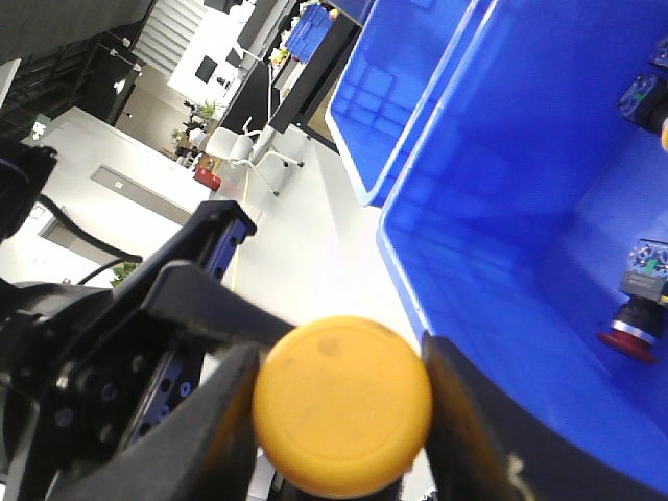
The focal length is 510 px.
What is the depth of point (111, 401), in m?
0.167
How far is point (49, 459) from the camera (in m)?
0.151
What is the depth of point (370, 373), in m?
0.098
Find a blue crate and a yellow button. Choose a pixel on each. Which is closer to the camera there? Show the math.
Blue crate: pixel (527, 192), depth ≈ 45.2 cm
Yellow button: pixel (341, 399), depth ≈ 9.5 cm
Depths: 9.5 < 45.2
Closer: yellow button
